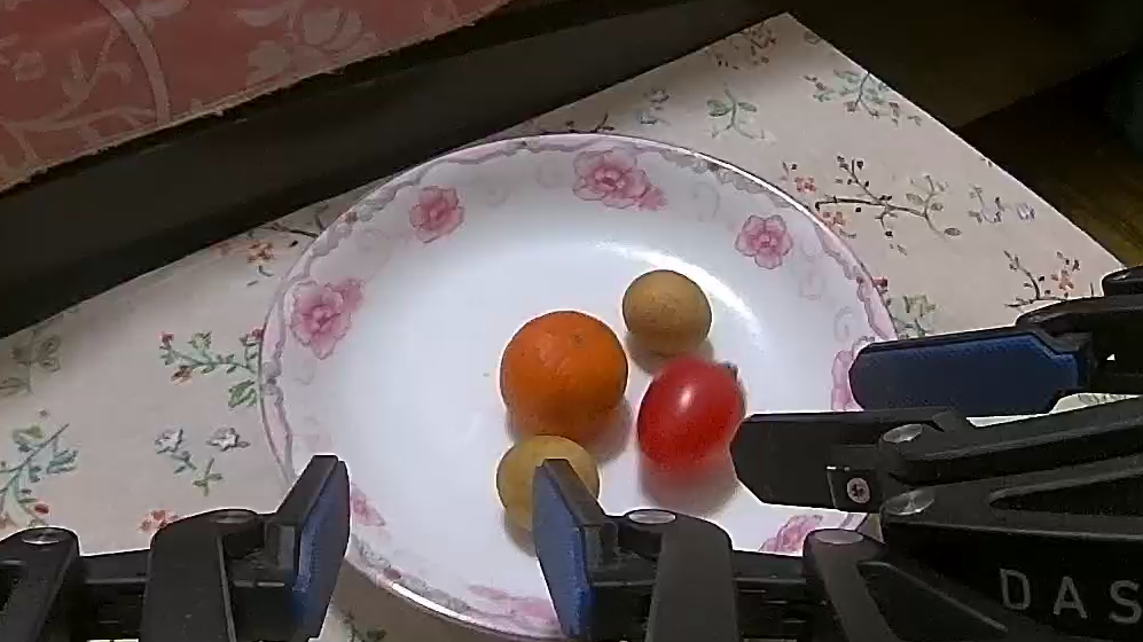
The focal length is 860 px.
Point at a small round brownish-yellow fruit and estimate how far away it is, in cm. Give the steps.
Location: (667, 310)
Edge pixels: (623, 312), (711, 312)
Size in the image = 711 - 623 = 88 px
Real size ≈ 2.7 cm
Depth = focal length * real size / size in the image = 860 * 2.7 / 88 = 26.4 cm
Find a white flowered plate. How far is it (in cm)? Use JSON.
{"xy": [388, 330], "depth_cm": 27.2}
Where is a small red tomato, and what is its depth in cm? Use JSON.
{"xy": [693, 404], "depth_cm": 21.7}
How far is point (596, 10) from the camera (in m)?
0.354
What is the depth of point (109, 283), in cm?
30.9
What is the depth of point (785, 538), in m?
0.198
